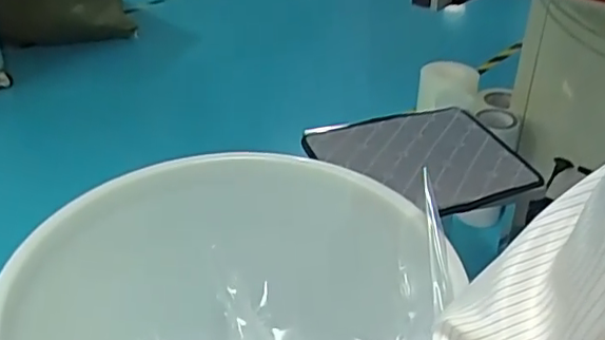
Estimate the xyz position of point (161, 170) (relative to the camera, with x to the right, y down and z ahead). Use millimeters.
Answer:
(-182, 1, 824)

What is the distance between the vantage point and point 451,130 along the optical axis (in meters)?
1.082

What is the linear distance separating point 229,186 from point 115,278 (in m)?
0.192

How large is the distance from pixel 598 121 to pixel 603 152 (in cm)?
7.1

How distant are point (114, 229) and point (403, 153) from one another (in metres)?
0.460

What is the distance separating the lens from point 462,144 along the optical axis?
1.054 metres

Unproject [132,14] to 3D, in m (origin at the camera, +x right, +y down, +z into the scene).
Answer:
(-0.577, -0.527, 2.155)

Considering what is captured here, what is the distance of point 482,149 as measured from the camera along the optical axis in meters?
1.033

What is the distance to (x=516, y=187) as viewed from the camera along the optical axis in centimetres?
95.3

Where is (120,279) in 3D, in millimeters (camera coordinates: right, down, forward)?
(-241, 145, 843)

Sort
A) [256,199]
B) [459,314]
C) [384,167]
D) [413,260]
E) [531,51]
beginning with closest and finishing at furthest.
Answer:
[459,314], [413,260], [256,199], [384,167], [531,51]

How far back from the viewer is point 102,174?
2613 millimetres

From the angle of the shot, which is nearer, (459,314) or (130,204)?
(459,314)

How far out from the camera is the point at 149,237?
0.855 meters

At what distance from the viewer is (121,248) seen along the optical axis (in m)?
0.842

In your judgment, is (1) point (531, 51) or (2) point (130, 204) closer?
(2) point (130, 204)

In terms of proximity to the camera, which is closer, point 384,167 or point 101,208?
point 101,208

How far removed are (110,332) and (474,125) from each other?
67.3cm

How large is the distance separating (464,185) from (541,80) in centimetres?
58.9

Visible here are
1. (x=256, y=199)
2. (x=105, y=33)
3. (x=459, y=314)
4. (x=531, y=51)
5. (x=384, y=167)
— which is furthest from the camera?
(x=105, y=33)

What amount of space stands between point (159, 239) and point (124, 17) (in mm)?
1473

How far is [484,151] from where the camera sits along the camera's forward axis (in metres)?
1.026

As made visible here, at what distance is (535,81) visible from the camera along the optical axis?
1.412 m
